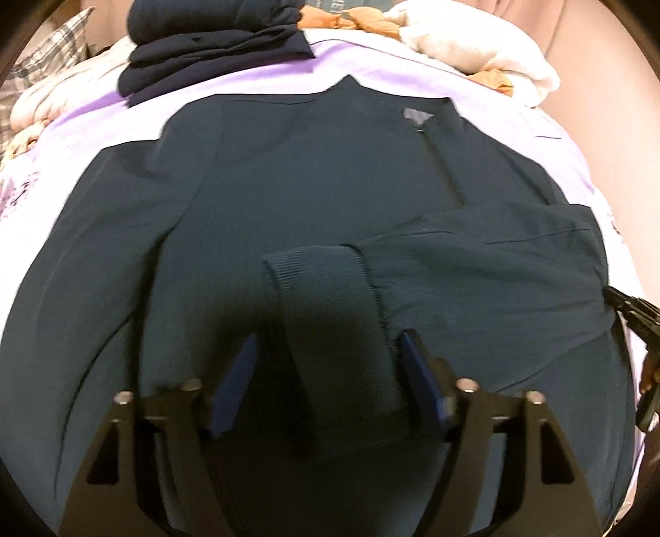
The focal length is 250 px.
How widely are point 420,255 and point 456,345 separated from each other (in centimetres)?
5.2

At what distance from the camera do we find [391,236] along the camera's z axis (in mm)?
138

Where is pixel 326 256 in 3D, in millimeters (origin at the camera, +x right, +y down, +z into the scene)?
(-2, -6, 120)

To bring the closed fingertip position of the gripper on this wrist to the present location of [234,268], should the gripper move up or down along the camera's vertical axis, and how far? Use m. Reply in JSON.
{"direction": "up", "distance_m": 0.036}

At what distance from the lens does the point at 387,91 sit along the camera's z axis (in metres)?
0.304

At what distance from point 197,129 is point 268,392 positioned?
0.191 meters

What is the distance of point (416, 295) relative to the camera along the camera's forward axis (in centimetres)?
12.3

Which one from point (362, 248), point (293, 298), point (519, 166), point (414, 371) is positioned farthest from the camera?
point (519, 166)

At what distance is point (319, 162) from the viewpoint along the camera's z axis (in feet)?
0.532

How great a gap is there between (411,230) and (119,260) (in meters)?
0.159

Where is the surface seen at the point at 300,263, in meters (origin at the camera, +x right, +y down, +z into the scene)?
(-0.013, -0.003, 0.116)

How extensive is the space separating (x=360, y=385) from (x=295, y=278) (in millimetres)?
54

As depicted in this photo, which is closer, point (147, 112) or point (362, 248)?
point (362, 248)

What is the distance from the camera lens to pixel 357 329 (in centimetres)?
10.6

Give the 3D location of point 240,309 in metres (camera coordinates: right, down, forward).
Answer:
(-0.038, 0.017, 0.103)

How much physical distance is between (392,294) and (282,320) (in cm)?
5.3

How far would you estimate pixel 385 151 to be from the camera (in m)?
0.187

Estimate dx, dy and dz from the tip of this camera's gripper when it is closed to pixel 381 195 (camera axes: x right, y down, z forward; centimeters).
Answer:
(3.4, -8.3, 2.6)

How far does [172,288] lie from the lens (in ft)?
0.326

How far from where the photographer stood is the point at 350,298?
0.112 meters

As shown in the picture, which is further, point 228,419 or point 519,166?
point 519,166

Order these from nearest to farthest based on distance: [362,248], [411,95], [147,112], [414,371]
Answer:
1. [414,371]
2. [362,248]
3. [147,112]
4. [411,95]

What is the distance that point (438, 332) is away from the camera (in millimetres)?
115

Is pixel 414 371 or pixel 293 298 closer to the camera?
pixel 414 371

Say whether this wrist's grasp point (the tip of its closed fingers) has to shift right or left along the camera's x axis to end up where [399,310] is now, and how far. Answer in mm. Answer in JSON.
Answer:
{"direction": "right", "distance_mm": 33}

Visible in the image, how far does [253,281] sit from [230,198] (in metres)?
0.054

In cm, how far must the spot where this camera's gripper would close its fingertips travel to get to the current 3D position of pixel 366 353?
3.3
